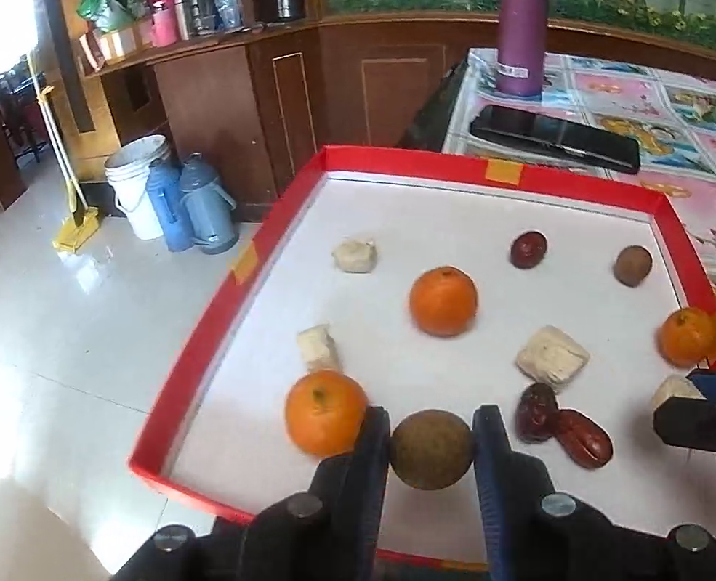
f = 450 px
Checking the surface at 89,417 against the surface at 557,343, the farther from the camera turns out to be the surface at 89,417.
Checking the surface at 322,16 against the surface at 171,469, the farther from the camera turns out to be the surface at 322,16.
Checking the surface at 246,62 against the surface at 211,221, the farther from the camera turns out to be the surface at 211,221.
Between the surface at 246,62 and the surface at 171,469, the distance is 142 centimetres.
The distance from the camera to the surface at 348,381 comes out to 17 centimetres.
